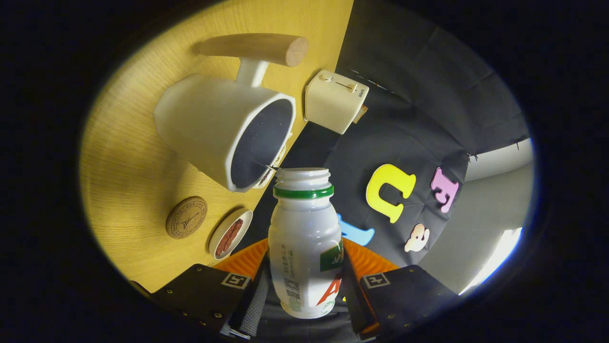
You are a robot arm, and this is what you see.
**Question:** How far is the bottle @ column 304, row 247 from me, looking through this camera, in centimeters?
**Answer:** 9 centimeters

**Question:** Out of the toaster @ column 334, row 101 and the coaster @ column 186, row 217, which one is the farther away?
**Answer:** the toaster

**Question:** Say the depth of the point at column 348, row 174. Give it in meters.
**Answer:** 0.78 meters

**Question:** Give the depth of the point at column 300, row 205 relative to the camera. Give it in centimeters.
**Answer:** 9 centimeters

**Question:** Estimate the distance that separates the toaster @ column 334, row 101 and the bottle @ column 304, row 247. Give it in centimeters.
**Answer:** 41 centimeters

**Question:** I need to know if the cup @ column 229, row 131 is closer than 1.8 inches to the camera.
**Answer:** nope

